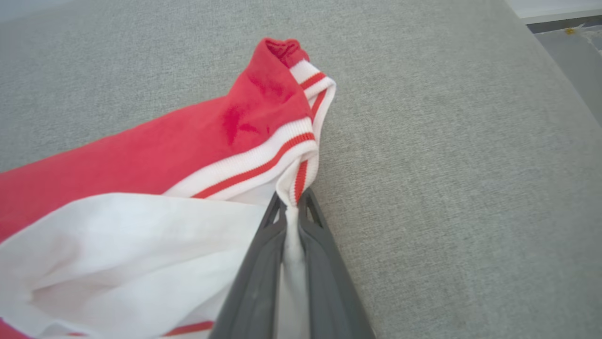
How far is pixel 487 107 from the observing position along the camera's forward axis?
149 millimetres

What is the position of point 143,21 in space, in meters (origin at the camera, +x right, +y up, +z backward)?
(-0.130, 0.137, -0.184)

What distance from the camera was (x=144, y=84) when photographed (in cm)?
15.9

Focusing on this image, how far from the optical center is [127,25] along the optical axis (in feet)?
0.607

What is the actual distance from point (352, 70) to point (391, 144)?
0.195ft

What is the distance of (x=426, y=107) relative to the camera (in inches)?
5.84

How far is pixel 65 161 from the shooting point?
0.146 meters

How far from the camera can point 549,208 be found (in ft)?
0.419

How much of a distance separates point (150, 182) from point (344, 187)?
11.7 centimetres

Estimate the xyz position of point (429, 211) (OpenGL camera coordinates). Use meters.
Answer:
(0.072, -0.013, -0.129)

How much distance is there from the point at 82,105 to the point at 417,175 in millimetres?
230

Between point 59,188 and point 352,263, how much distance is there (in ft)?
0.613

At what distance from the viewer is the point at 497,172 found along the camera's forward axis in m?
0.135

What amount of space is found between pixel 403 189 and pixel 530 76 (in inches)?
5.32

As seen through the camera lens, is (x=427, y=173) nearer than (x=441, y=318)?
No

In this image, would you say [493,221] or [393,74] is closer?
[493,221]

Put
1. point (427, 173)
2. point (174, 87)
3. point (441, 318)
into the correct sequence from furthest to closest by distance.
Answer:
point (174, 87), point (427, 173), point (441, 318)

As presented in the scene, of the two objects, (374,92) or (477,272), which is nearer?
(477,272)

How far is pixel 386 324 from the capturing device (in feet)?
0.377

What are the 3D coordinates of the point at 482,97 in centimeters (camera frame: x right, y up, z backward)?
(12.2, 6.0, -15.1)

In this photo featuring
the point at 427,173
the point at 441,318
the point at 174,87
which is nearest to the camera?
the point at 441,318

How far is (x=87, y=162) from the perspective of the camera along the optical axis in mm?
144

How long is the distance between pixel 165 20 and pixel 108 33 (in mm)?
51
